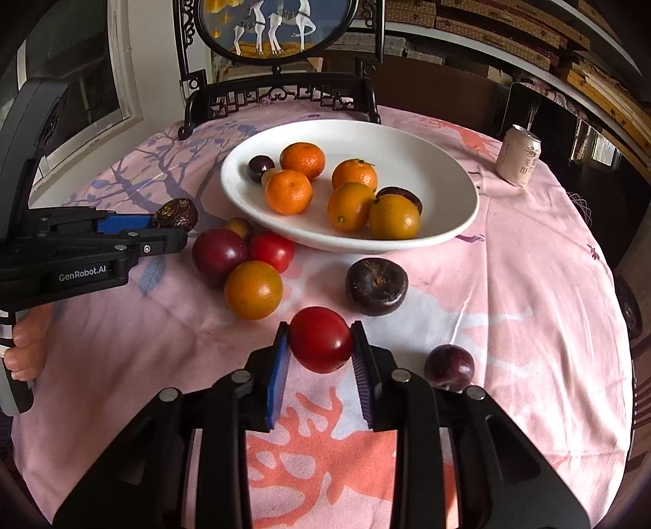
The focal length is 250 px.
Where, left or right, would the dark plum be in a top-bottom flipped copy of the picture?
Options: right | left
right

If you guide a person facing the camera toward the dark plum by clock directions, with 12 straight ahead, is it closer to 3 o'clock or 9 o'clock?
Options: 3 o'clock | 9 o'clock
9 o'clock

